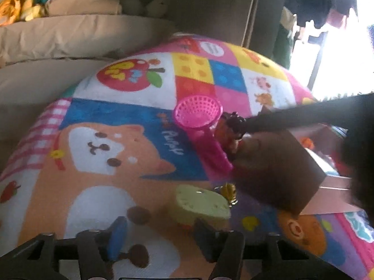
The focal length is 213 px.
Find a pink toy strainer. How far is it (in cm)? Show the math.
Position in the image: (197, 115)
Edges: (173, 112), (222, 113)
Size in pixels = √((222 − 173)² + (113 − 112)²) = 49 px
Real size ≈ 8.1 cm
Depth = focal length × real size ÷ size in pixels = 213 × 8.1 ÷ 49 = 35.2 cm
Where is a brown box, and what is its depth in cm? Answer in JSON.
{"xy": [277, 166], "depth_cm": 28.6}
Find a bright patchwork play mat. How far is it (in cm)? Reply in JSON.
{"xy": [91, 158], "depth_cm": 24.0}
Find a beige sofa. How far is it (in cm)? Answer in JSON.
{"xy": [25, 53], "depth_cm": 95.4}
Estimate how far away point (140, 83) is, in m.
0.393
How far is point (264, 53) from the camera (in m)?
0.987
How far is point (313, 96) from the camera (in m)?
0.576
